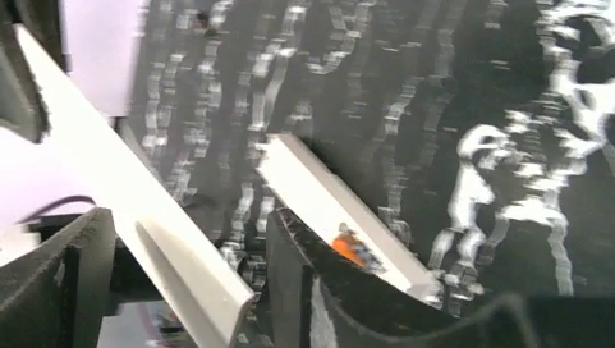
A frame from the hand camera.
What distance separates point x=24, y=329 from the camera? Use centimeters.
Approximately 7.5 centimeters
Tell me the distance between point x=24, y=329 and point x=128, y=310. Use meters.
Approximately 0.701 meters
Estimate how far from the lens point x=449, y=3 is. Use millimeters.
Approximately 288 millimeters
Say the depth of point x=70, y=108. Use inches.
Approximately 6.8 inches
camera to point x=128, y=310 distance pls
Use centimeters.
Approximately 72.6 centimeters
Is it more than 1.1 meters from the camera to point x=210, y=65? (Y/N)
N
